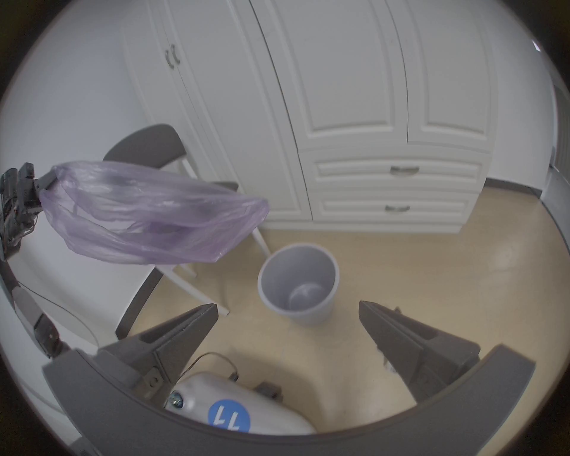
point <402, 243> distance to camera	62.4 cm
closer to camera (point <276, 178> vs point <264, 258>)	point <276, 178>
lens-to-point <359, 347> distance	39.9 cm
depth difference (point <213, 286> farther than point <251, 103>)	29.3 cm
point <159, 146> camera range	51.3 cm
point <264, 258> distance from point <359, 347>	58.6 cm
